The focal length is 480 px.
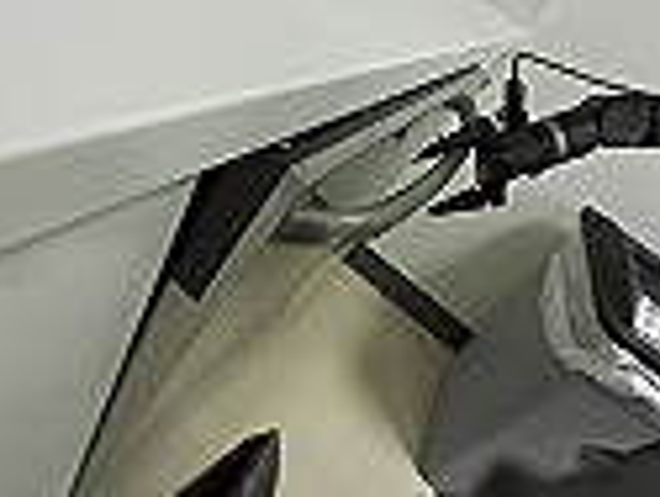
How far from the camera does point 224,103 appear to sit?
208 millimetres

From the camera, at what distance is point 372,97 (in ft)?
1.246

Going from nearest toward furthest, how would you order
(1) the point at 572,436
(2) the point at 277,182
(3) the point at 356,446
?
1. (2) the point at 277,182
2. (1) the point at 572,436
3. (3) the point at 356,446

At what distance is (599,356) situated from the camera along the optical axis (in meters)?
0.807

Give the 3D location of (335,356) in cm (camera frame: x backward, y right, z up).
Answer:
(-135.0, 1.6, -30.4)

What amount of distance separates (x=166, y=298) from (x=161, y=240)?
0.089 meters

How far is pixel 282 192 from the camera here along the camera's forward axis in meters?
0.301

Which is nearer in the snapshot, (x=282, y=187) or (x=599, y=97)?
(x=282, y=187)

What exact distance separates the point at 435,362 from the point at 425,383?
0.112m

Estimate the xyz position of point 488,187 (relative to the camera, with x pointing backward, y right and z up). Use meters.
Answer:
(-0.620, 0.207, 0.080)

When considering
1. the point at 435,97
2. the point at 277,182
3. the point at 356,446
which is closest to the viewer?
the point at 277,182

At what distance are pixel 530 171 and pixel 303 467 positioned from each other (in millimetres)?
826

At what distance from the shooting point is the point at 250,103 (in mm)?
226

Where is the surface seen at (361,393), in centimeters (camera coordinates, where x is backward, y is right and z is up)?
(-130.2, 8.7, -39.5)

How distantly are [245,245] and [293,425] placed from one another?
90.9cm

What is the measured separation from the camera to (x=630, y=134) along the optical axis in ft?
1.887

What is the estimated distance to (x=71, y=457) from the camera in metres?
0.510

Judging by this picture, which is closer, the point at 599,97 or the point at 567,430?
the point at 599,97

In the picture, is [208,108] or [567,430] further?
[567,430]

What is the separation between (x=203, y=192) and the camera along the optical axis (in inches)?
12.35

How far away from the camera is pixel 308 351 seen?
1318 millimetres

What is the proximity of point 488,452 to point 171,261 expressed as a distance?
0.943 m

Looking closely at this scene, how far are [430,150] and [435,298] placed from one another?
40.79 inches
